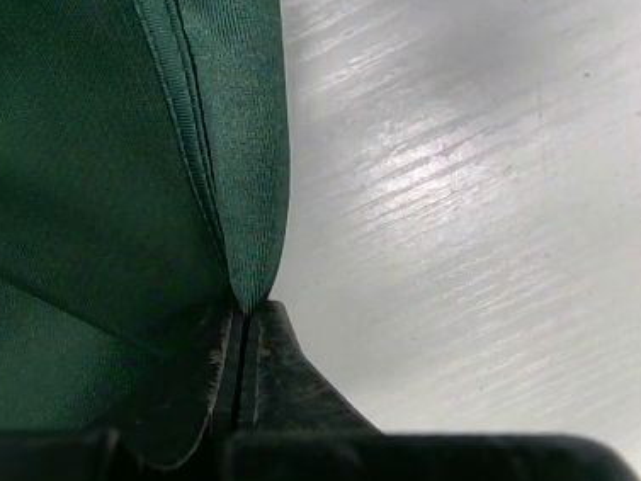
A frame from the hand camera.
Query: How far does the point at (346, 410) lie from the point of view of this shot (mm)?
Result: Approx. 85 mm.
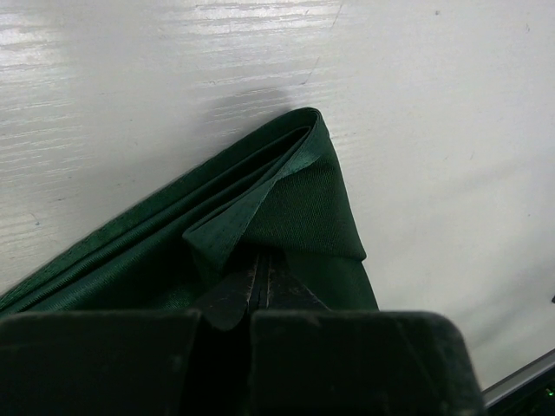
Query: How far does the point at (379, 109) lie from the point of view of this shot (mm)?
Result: Approx. 153 mm.
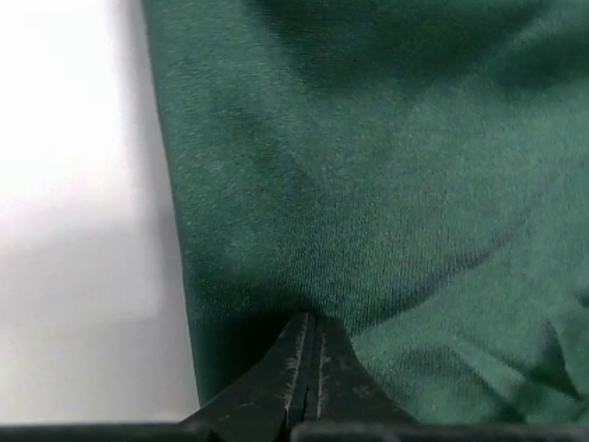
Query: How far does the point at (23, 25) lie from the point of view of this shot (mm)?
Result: Approx. 111 mm.
